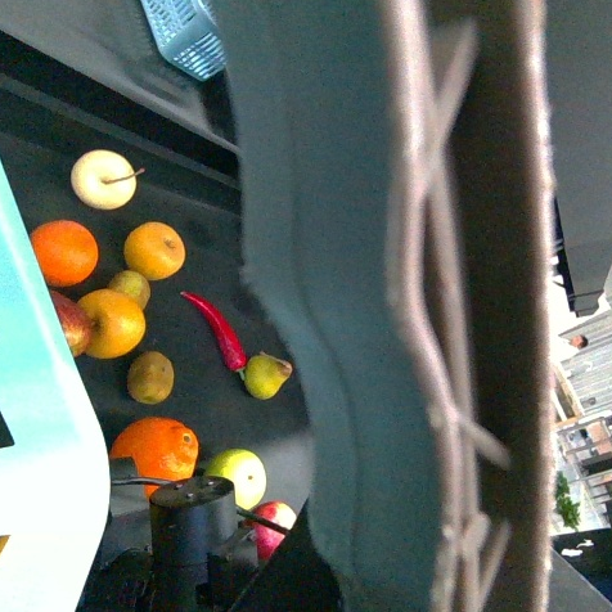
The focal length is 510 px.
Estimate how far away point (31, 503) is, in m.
0.217
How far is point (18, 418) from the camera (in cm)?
20.3
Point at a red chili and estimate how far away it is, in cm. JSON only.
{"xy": [216, 331], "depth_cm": 80.6}
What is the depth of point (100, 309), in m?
0.568
